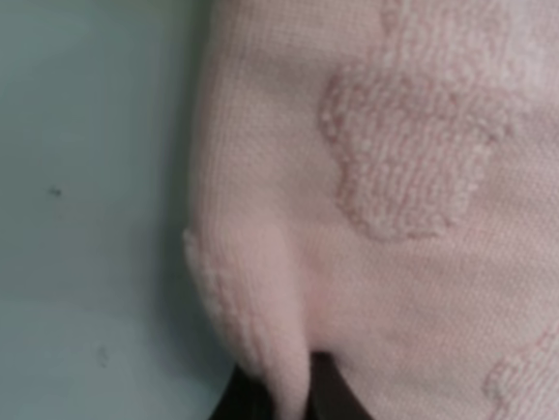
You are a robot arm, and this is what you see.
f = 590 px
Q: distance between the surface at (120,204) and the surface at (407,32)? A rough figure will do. 2 inches.
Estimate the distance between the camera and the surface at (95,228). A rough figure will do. 4 inches.
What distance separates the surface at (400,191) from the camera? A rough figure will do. 4 inches.
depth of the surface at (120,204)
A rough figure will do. 4 inches.
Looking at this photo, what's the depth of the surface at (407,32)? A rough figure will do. 4 inches.
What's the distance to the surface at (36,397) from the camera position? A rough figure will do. 5 inches.
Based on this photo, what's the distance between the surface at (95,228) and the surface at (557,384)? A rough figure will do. 4 inches.
